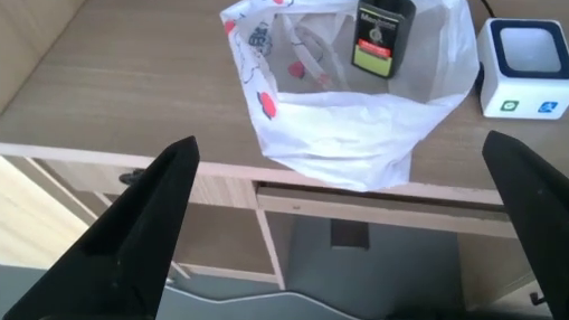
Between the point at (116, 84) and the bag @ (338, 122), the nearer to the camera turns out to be the bag @ (338, 122).
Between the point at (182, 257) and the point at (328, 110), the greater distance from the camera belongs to the point at (182, 257).
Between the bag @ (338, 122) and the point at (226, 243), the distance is 702 millimetres.
